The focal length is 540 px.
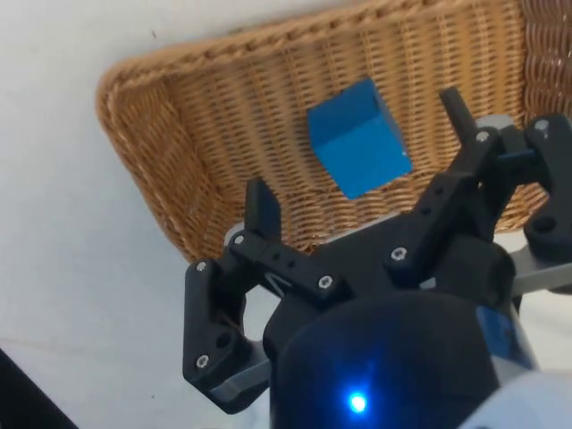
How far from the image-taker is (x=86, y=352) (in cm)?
60.0

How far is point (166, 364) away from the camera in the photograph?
61.7cm

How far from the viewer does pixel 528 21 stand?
350 mm

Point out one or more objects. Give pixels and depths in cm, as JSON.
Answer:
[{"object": "blue cube", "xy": [358, 137], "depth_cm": 34.4}]

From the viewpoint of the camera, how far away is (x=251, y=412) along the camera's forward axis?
67.9 cm

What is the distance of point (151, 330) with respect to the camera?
0.576m

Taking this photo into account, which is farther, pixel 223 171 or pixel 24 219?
pixel 24 219

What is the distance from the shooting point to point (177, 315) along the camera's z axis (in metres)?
0.560

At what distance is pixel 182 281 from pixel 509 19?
1.160ft

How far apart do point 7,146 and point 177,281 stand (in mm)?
190

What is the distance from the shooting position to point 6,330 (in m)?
0.572

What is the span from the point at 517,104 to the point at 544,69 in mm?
37

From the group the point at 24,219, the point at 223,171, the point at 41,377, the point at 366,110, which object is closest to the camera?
the point at 366,110

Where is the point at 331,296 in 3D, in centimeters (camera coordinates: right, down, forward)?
(1.1, 1.8, 13.6)

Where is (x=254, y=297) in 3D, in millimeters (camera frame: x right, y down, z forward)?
(-34, 73, 543)

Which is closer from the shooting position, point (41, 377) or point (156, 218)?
point (156, 218)

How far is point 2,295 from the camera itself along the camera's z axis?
1.758ft

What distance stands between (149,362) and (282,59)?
0.396m
